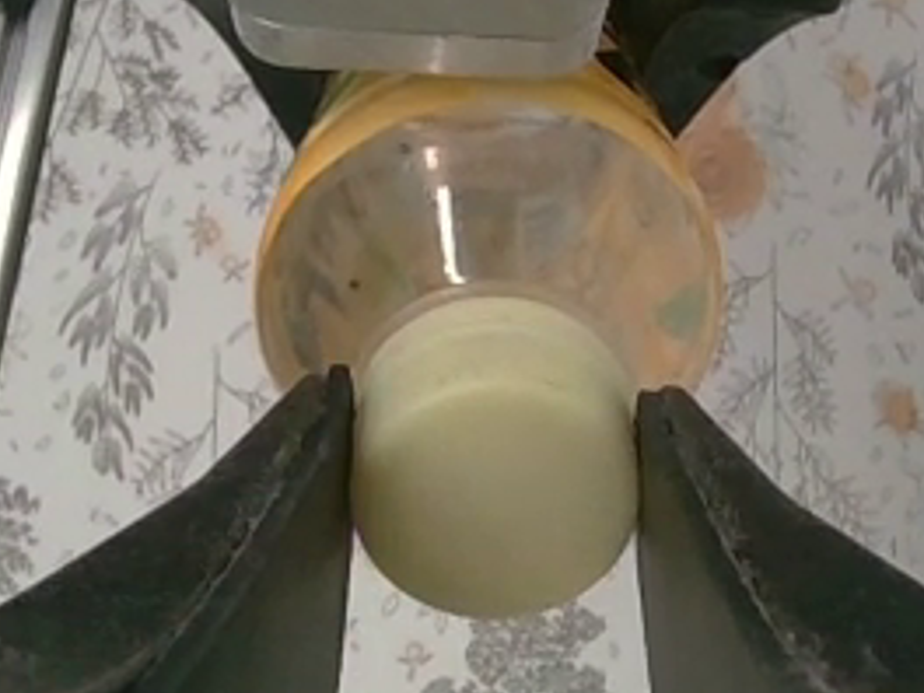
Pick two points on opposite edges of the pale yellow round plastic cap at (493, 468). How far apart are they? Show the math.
Actual size ≈ 3.4 cm
Edge pixels: (493, 295), (493, 617)
Size in the image = 617 − 295 = 322 px
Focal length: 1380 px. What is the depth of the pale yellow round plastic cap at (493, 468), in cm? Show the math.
Distance from the camera = focal length × actual size / size in the image = 1380 × 3.4 / 322 = 14.6 cm
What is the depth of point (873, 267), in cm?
55.8
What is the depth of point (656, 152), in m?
0.18
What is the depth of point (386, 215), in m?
0.17
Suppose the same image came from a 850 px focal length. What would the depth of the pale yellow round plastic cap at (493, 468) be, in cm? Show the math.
Distance from the camera = focal length × actual size / size in the image = 850 × 3.4 / 322 = 9.0 cm
